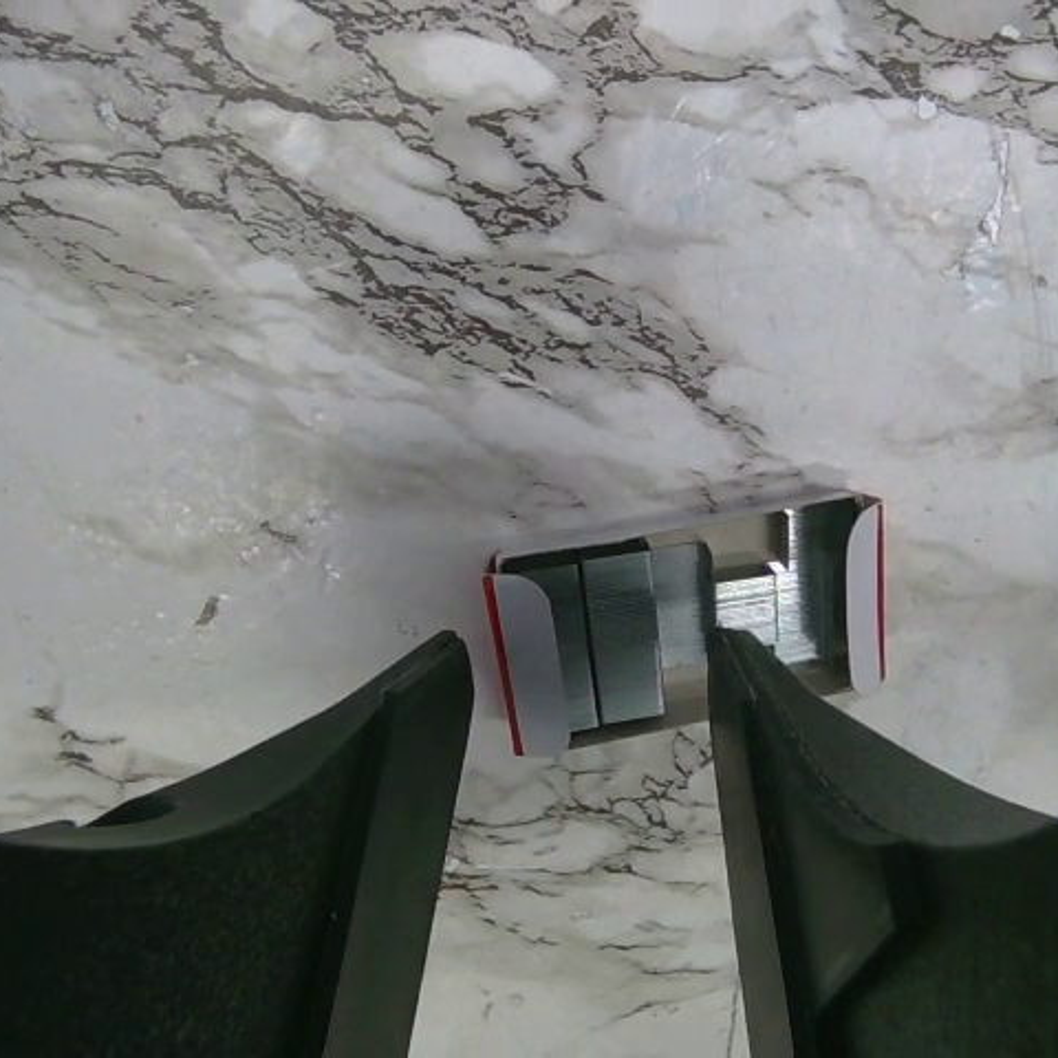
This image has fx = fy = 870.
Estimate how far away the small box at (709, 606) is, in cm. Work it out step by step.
Actual size ≈ 7.5 cm
Endpoints: (497, 649), (882, 571)
Apparent size = √((882 − 497)² + (649 − 571)²) = 393 px
Distance from the camera = focal length × actual size / apparent size = 870 × 7.5 / 393 = 16.6 cm
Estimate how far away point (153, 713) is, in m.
0.16
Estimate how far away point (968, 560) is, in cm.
17.5
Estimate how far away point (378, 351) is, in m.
0.14
